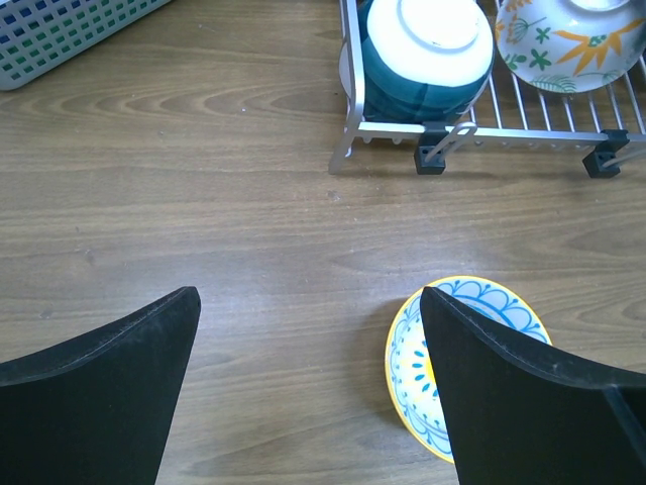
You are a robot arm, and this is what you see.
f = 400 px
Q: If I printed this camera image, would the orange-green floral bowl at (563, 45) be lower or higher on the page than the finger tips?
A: Higher
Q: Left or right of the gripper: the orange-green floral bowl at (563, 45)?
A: Right
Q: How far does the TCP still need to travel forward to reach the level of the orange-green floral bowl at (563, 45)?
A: Roughly 9.2 in
